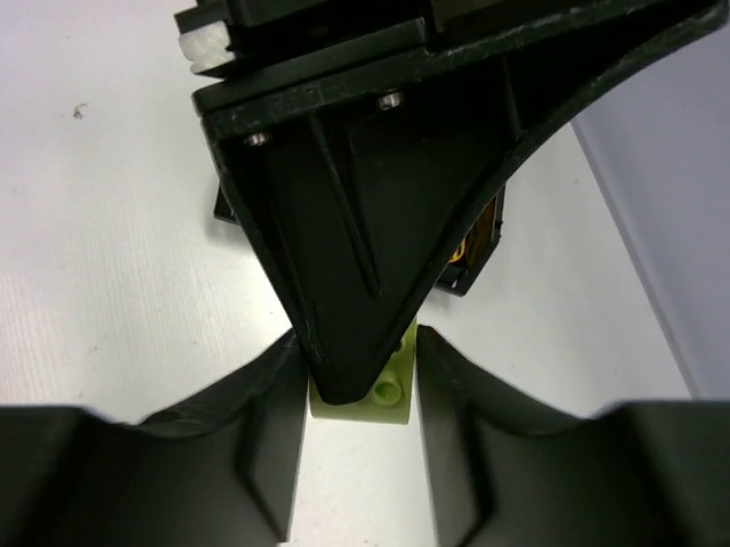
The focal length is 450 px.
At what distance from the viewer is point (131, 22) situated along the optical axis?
0.444m

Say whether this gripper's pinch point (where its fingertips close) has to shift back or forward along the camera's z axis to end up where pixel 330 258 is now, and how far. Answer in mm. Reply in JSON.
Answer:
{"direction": "back", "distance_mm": 37}

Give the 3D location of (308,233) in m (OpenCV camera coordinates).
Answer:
(-0.013, -0.009, 0.110)

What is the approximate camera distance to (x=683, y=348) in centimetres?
52.6

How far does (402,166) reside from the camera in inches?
4.01

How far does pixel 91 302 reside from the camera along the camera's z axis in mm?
358

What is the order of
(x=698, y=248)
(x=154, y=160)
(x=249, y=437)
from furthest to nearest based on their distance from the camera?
1. (x=698, y=248)
2. (x=154, y=160)
3. (x=249, y=437)

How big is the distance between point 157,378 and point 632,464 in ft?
1.235

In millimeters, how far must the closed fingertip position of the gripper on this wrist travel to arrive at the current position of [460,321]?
317

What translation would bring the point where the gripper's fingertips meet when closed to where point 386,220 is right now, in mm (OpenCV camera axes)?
(6, -33, -42)

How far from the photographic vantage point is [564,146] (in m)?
0.567

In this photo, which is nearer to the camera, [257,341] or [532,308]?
[257,341]

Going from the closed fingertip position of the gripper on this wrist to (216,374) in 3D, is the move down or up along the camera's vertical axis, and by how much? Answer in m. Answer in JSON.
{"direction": "down", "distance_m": 0.064}

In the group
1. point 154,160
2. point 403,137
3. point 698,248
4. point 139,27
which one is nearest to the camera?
point 403,137

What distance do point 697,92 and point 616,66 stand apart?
0.519 metres

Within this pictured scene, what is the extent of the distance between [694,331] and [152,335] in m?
0.584

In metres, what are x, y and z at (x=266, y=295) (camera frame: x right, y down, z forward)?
(-0.084, 0.021, 0.401)

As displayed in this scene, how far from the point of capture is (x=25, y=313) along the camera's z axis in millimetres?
342

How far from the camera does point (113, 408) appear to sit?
34.1cm

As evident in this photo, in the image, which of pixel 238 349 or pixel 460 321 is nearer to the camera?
pixel 238 349

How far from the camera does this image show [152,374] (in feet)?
1.166

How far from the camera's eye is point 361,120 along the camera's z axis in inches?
3.88

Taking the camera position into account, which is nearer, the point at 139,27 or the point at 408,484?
the point at 408,484

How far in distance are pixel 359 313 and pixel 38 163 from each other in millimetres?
392

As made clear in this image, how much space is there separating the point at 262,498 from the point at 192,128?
1.361 ft

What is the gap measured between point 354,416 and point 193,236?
30.4 centimetres

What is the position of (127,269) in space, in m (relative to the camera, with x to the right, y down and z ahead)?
(-0.195, -0.002, 0.373)
